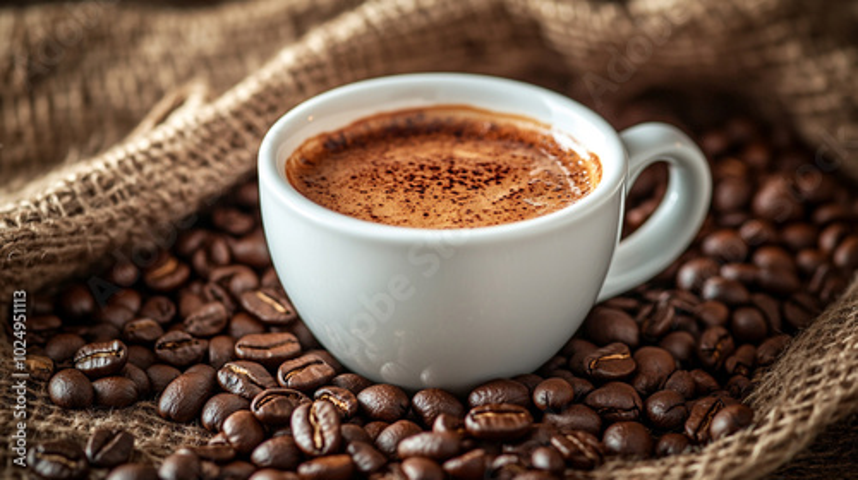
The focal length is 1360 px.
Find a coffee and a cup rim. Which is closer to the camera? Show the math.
Coffee: at (441, 167), depth ~ 27.5 cm
Cup rim: at (422, 234), depth ~ 23.4 cm
Compare the depths: 23.4 < 27.5
Answer: cup rim
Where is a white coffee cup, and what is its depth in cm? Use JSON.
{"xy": [469, 270], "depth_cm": 23.7}
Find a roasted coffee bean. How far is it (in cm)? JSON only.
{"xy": [268, 348], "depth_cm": 26.5}
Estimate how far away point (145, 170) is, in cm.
28.8
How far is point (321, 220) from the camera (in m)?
0.239
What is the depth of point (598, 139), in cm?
26.7
